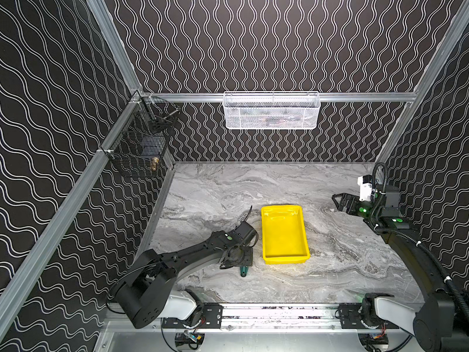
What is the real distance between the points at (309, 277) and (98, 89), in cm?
99.4
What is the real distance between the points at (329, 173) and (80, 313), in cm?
114.2
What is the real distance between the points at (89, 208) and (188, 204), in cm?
41.5
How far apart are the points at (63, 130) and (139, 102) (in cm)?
36.4
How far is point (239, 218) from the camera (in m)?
1.01
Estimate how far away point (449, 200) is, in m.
0.78
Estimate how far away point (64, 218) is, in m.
0.56
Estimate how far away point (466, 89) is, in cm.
72.2
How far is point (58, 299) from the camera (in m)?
0.59
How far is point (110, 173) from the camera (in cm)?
78.7
